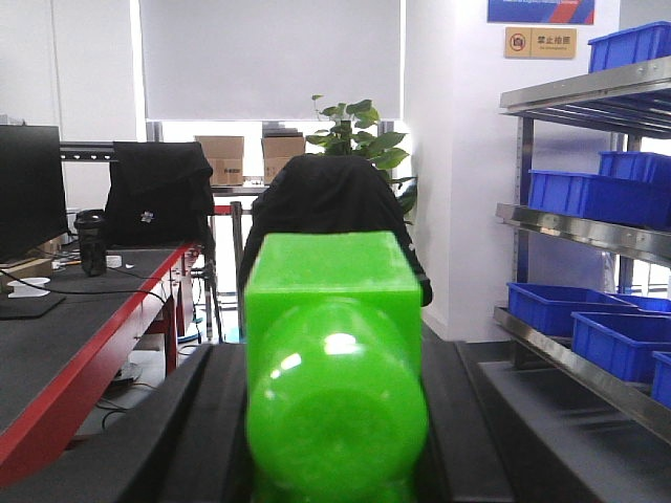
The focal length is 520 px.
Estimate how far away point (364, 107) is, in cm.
290.6
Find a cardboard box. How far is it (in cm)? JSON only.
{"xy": [224, 151], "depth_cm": 275.1}
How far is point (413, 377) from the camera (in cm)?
8.4
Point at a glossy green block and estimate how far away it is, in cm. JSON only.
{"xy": [337, 413], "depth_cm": 8.0}
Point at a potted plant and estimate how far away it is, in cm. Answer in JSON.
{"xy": [348, 138], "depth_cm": 286.3}
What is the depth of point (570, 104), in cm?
195.7
